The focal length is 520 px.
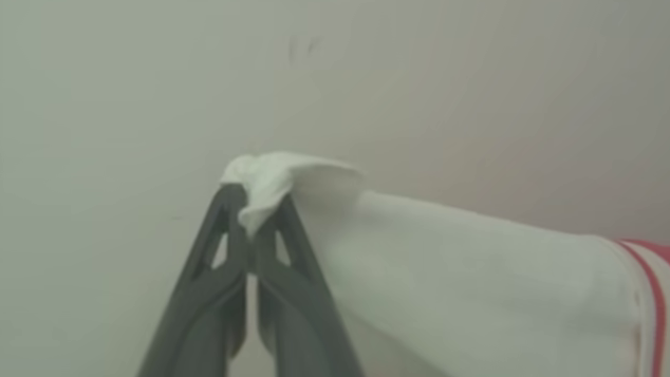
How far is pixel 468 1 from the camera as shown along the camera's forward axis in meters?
0.305

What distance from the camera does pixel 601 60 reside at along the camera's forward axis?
331 millimetres

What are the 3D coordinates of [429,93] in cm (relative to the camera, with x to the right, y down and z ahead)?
(5.7, -5.8, 32.1)

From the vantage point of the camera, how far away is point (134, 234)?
32.5 centimetres

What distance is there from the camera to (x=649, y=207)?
0.375 m

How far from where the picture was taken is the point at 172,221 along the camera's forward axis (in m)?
0.326

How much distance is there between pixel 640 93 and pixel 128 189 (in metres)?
0.327

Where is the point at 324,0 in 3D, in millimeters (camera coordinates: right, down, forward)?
(-6, -107, 291)

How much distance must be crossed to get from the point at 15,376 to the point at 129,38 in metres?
0.269

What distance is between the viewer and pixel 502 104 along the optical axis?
0.331m

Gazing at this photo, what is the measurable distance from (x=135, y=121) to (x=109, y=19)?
0.061 m

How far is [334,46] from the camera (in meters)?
0.301

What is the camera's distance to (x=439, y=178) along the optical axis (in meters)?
0.342

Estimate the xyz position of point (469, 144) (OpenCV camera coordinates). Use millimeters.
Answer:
(84, -28, 337)

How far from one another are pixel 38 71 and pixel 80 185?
0.073 metres

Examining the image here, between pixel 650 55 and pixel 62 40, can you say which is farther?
pixel 650 55

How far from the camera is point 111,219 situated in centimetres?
31.9

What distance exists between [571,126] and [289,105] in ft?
0.588

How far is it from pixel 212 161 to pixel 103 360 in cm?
17.6
